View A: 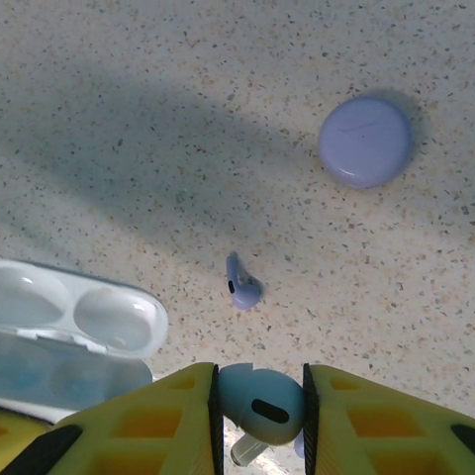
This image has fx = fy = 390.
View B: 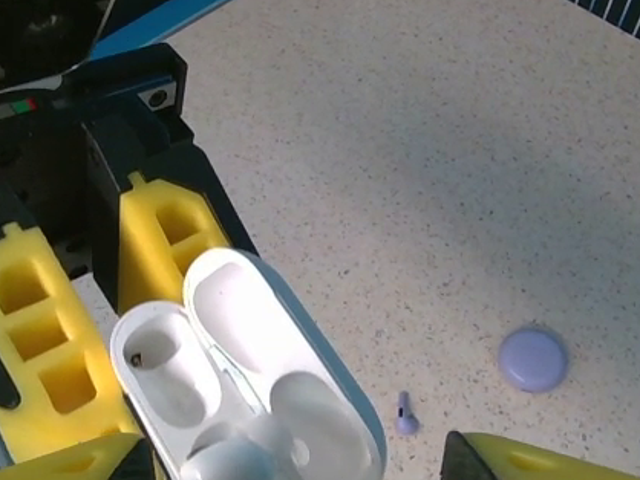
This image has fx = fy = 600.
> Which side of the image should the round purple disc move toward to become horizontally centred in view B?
left
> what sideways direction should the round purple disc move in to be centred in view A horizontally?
left
